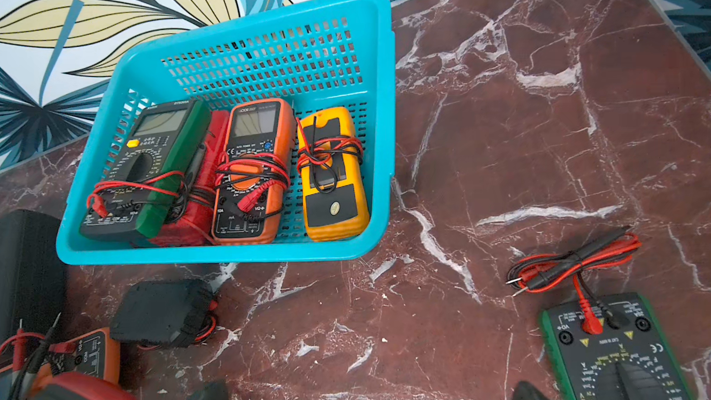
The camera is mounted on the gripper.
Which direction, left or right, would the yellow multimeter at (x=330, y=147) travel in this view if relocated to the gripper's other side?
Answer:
right
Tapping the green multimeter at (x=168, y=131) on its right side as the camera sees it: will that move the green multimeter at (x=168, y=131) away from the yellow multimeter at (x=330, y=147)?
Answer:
yes
